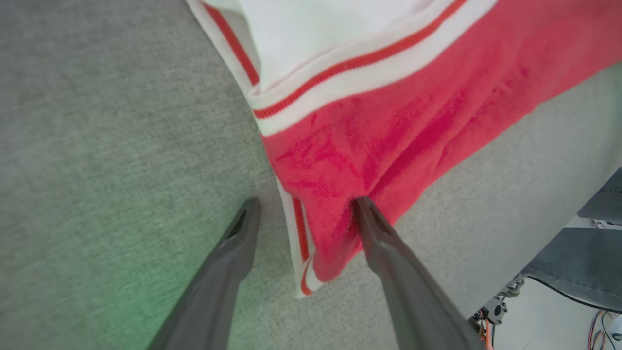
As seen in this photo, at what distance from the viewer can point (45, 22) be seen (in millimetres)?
79

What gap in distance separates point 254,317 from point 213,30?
12.1cm

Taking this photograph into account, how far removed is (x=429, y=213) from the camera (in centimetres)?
13.9

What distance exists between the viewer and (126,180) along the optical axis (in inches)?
3.44

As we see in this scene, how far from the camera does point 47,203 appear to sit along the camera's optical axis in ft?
0.266

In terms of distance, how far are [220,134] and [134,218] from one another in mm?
45

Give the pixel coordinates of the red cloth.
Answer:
[389, 126]

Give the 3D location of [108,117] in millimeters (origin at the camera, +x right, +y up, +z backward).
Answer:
(-73, 17, -85)

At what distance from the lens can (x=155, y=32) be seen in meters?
0.088

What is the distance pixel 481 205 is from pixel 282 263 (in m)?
0.130

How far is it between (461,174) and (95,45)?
18.5cm

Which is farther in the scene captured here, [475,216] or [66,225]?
[475,216]

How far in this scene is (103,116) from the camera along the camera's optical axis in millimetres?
85

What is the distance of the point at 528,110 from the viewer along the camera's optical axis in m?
0.144

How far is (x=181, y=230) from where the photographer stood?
0.307 feet

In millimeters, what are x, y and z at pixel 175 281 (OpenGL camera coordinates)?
(-53, -46, -94)

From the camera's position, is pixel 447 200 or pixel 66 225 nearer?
pixel 66 225

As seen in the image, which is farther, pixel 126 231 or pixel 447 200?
pixel 447 200
